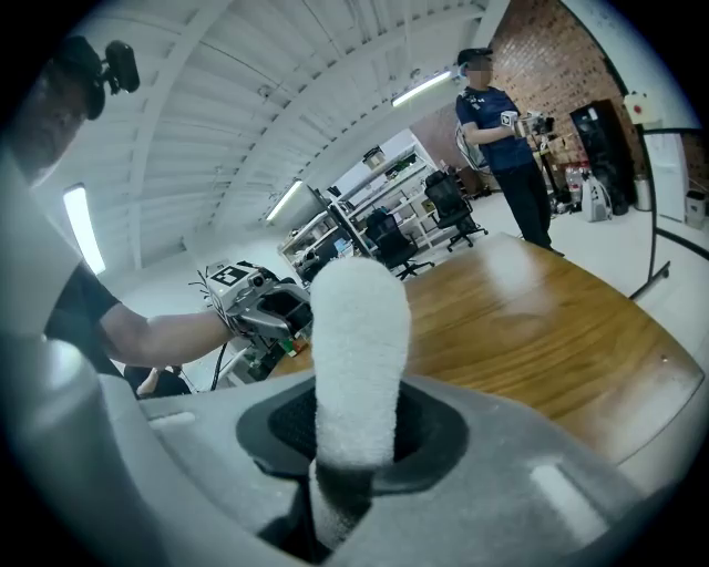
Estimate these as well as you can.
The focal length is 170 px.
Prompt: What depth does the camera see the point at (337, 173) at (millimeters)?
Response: 3579 mm

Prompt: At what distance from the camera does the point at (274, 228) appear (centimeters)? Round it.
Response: 410 cm

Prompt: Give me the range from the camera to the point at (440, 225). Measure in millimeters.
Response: 2210 mm

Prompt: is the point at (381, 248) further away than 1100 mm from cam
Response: yes

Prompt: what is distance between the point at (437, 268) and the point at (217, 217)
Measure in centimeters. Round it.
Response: 356 cm

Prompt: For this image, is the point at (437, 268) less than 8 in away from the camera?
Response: no

